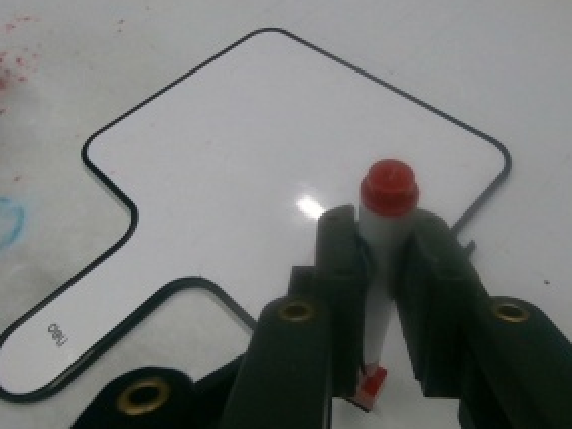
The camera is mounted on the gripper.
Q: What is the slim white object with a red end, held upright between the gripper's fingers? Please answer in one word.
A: Marker
Q: Planning a pinch grasp on the item near column 387, row 192: how wide is it?
A: 1.1 cm
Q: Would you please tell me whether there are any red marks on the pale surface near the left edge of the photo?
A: Yes, there are red marks on the surface near the left edge.
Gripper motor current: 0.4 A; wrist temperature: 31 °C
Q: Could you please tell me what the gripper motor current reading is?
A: The gripper motor current is 0.4 A.
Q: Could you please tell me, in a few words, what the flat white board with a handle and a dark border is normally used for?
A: Writing and erasing messages
